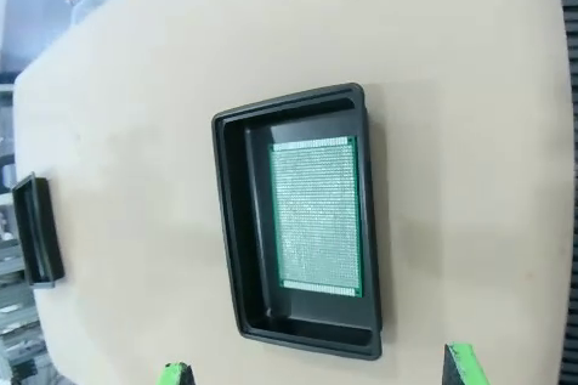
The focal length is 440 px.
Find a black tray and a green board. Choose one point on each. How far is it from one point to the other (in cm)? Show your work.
Black tray: pixel (300, 318), depth ≈ 36.7 cm
Green board: pixel (313, 173), depth ≈ 33.4 cm
Gap across the image ≈ 11.8 cm
Depth gap = 36.7 − 33.4 = 3.3 cm
Total distance = √(gap across the image² + depth gap²) = √(11.8² + 3.3²) = 12.3 cm
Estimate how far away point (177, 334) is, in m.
0.472
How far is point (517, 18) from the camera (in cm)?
23.4
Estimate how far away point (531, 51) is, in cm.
23.5
